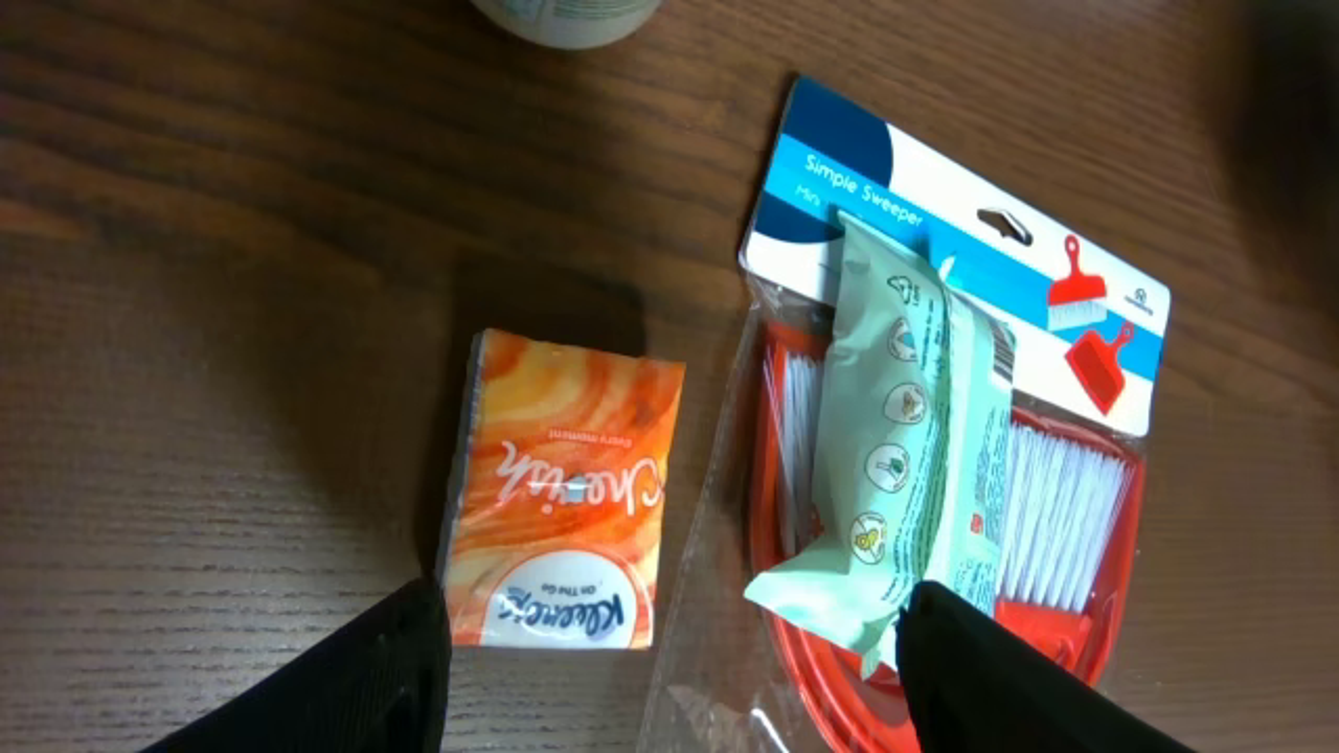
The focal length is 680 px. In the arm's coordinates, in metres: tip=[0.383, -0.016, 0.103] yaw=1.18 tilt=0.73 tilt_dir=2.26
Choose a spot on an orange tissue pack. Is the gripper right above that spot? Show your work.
Orange tissue pack: pixel (561, 492)
Where the gripper would land: (551, 566)
Offset right in the image ≈ 0.000 m
Offset up in the image ≈ 0.017 m
Image right, in the arm's axes = (cos(yaw), sin(yaw)) = (cos(1.18), sin(1.18)) = (0.381, 0.925)
Image up, in the arm's axes = (-sin(yaw), cos(yaw)) = (-0.925, 0.381)
Move = offset right × image right + offset up × image up = 0.000 × (0.381, 0.925) + 0.017 × (-0.925, 0.381) = (-0.016, 0.006) m
New position = tip + move = (0.383, -0.016) + (-0.016, 0.006) = (0.367, -0.010) m
Distance to move = √((-0.016)² + 0.006²) = 0.017 m
Lined up (within 0.02 m)? 0.017 < 0.02, so yes
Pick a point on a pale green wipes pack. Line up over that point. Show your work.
Pale green wipes pack: pixel (900, 419)
Where the gripper would land: (551, 566)
Offset right in the image ≈ 0.089 m
Offset up in the image ≈ 0.038 m
Image right, in the arm's axes = (cos(yaw), sin(yaw)) = (cos(1.18), sin(1.18)) = (0.381, 0.925)
Image up, in the arm's axes = (-sin(yaw), cos(yaw)) = (-0.925, 0.381)
Move = offset right × image right + offset up × image up = 0.089 × (0.381, 0.925) + 0.038 × (-0.925, 0.381) = (-0.001, 0.097) m
New position = tip + move = (0.383, -0.016) + (-0.001, 0.097) = (0.382, 0.081) m
Distance to move = √((-0.001)² + 0.097²) = 0.097 m
Lined up before moving (within 0.02 m)? 0.097 ≥ 0.02, so no
